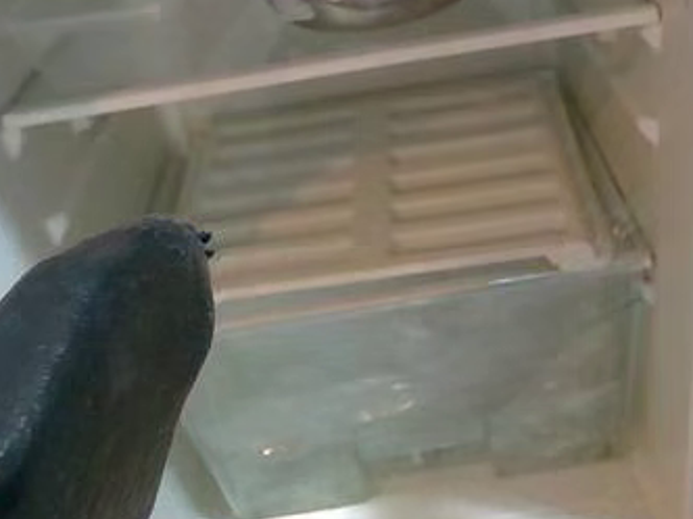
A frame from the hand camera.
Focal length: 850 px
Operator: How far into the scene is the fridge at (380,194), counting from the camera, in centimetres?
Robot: 65.4 centimetres
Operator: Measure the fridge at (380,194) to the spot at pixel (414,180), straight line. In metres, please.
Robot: 0.029 metres
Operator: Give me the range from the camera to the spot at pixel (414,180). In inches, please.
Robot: 26.0 inches
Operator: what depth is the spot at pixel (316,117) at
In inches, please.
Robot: 30.0 inches
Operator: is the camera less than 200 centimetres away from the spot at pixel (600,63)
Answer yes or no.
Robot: yes
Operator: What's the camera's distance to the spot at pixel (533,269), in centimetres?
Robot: 57.6 centimetres
